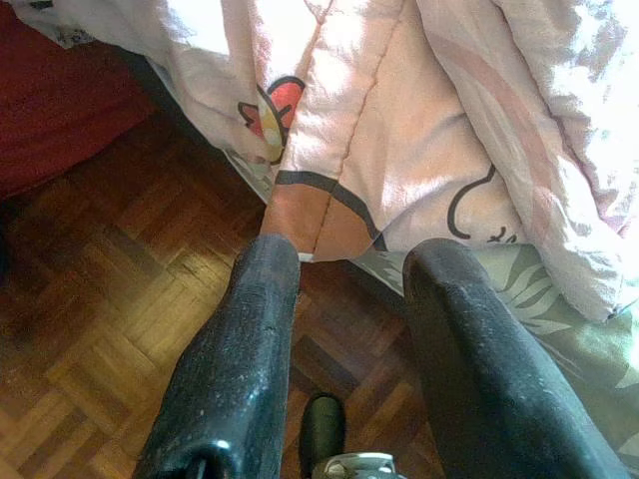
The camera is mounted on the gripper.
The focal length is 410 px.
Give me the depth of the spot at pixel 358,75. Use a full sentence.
The distance between the lens and the spot at pixel 358,75 is 23 cm.
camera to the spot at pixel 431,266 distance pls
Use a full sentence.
Measured from the camera, the spot at pixel 431,266 is 8 cm away.
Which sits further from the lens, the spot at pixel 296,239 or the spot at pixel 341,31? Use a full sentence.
Between the spot at pixel 341,31 and the spot at pixel 296,239, the more distant from the lens is the spot at pixel 296,239.
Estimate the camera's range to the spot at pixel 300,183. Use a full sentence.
The depth at the spot at pixel 300,183 is 26 cm.
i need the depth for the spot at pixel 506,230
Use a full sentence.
In this image, the depth of the spot at pixel 506,230 is roughly 23 cm.
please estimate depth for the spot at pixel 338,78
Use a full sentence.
The distance between the lens and the spot at pixel 338,78 is 24 cm.
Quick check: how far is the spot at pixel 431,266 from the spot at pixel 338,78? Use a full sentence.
The real-world distance between the spot at pixel 431,266 and the spot at pixel 338,78 is approximately 18 cm.
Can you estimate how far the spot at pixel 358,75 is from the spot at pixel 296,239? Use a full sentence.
The segment joining the spot at pixel 296,239 and the spot at pixel 358,75 has a length of 11 cm.
